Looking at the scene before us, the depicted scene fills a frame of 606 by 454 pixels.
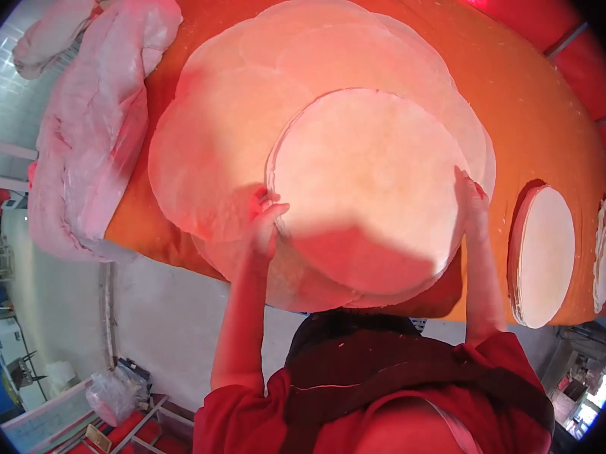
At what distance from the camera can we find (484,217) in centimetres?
32.0

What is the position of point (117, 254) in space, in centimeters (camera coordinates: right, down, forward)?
(-66.5, 9.9, 63.9)

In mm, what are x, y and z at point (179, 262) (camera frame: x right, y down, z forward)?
(-249, 73, 422)

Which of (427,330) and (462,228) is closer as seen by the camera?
(462,228)

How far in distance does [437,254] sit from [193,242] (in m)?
0.458

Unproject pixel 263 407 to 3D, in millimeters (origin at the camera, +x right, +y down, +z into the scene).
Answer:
(-41, 197, 195)

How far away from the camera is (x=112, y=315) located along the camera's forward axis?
3.774 feet

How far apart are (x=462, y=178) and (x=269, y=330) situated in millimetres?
1137

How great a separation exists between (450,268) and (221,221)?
1.468ft

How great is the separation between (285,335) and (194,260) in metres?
0.896

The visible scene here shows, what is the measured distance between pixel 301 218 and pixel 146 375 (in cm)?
170.1

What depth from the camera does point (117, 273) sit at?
1.194m

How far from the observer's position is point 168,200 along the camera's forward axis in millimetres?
412

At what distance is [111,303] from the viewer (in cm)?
116.4

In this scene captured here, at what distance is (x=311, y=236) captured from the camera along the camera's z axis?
39.3 cm

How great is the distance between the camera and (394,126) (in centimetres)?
39.1

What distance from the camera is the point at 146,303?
4.067ft

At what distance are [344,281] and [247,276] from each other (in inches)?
6.77

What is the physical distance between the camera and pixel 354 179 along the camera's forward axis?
389 mm
